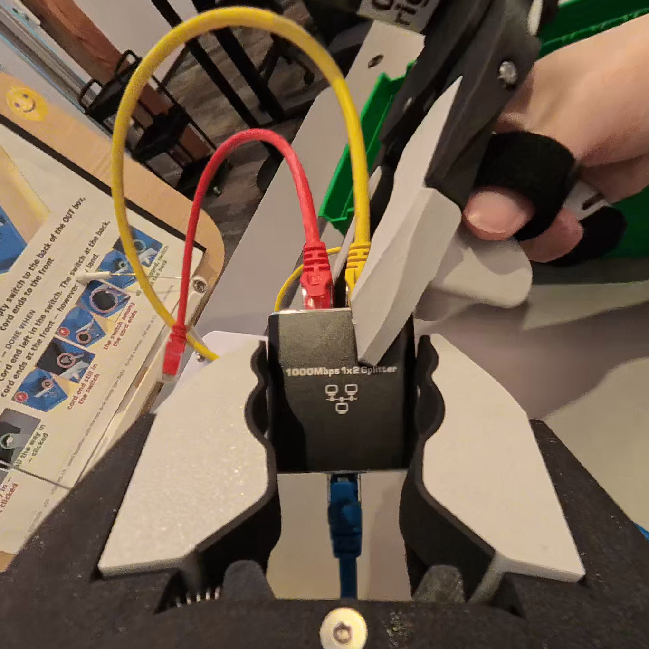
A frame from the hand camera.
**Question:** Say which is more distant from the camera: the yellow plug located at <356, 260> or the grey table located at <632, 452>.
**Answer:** The grey table

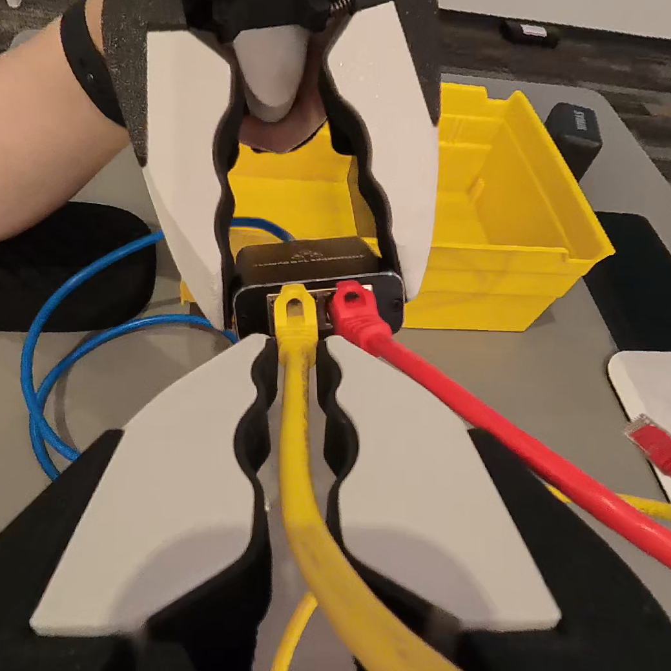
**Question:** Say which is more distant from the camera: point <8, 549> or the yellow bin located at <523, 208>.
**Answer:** The yellow bin located at <523, 208>

